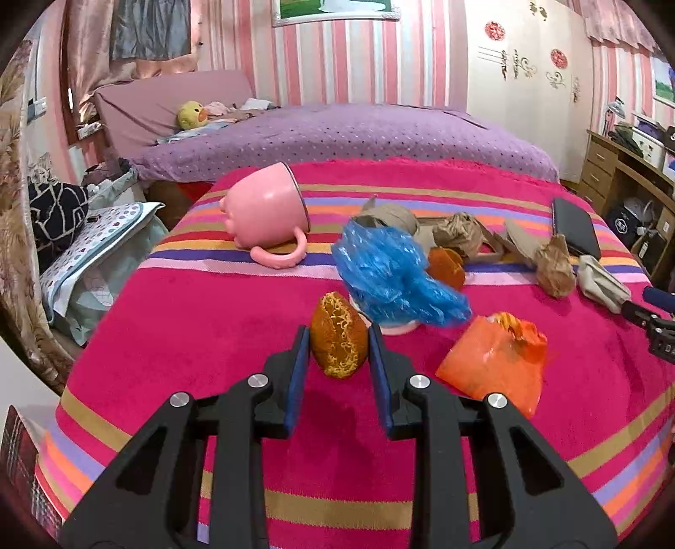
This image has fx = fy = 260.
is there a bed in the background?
Yes, there's a bed at the back of the room.

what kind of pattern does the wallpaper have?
The wallpaper has vertical stripes in pink, white and other pale shades.

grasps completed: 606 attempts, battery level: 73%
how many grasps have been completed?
606 attempts have been completed.

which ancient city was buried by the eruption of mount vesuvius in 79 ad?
Pompeii was buried by that eruption, along with nearby towns such as Herculaneum.

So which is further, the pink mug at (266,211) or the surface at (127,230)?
The surface at (127,230) sits farther back.

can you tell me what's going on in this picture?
A black two-fingered gripper is holding a brown, speckled roundish object above a bright striped cloth with a mug, crumpled bags and other items on it, in a bedroom.

